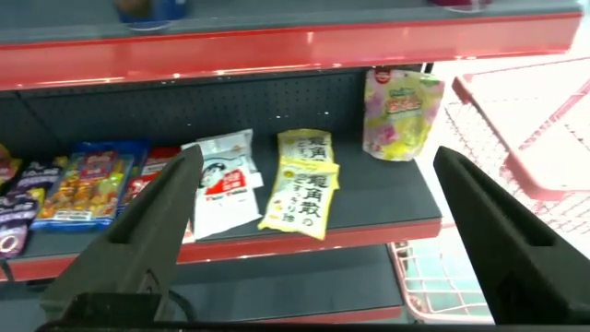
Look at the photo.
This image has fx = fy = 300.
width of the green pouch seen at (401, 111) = 16cm
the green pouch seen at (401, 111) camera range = 67cm
